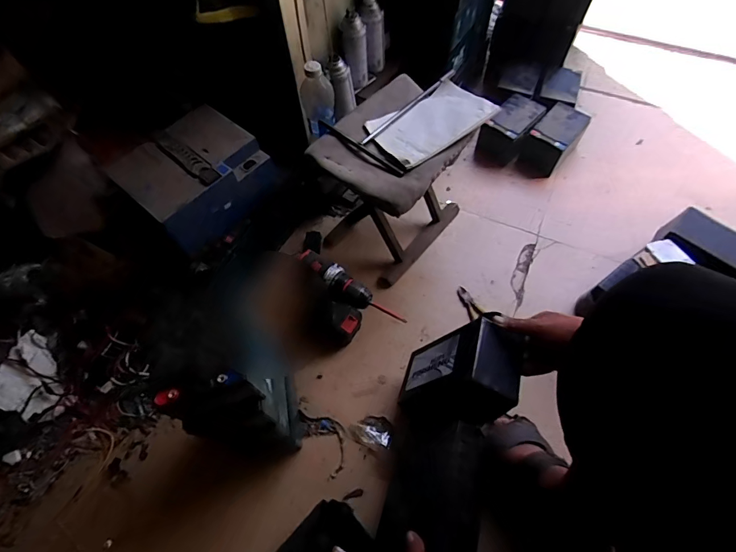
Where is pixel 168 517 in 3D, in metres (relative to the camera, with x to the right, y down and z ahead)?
(-0.350, 0.424, 0.702)

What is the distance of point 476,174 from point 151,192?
0.766 meters

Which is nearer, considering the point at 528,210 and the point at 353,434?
the point at 353,434

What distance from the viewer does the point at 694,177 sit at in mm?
1064

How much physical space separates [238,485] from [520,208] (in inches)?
34.50

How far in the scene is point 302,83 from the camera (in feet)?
2.466

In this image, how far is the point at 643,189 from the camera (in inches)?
41.36

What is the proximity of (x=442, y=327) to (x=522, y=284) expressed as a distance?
0.219 m

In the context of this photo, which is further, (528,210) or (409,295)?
(528,210)

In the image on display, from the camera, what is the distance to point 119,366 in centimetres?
79.6

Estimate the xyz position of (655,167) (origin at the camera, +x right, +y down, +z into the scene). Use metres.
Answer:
(0.775, -0.292, 1.077)

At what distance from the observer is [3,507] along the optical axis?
2.338ft

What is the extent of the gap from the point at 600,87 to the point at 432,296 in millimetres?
972

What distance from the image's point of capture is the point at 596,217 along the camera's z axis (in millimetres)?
997

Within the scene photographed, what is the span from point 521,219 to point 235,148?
68.0 cm

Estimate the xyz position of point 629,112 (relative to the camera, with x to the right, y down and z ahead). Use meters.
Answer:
(0.790, -0.493, 1.205)

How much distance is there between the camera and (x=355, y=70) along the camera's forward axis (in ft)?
3.002

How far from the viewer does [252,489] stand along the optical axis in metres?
0.723

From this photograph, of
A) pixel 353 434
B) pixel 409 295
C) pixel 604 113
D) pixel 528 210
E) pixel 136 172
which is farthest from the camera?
pixel 604 113

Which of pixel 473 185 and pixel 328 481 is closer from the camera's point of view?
pixel 328 481

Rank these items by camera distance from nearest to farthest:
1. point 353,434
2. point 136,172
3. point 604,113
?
point 136,172 → point 353,434 → point 604,113

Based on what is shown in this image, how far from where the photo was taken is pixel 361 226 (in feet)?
3.320

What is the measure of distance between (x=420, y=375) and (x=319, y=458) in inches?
9.96
